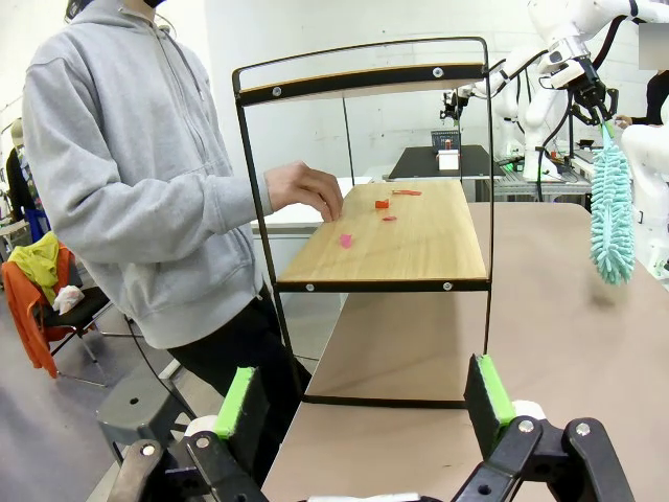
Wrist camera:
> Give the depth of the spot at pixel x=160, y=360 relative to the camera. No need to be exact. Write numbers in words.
seventy-two inches
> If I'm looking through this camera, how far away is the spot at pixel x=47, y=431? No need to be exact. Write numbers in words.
fifty-two inches
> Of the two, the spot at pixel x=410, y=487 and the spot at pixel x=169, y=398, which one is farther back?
the spot at pixel x=169, y=398
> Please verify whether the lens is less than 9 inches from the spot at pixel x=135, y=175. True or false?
false
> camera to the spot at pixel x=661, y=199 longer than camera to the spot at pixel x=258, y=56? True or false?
false
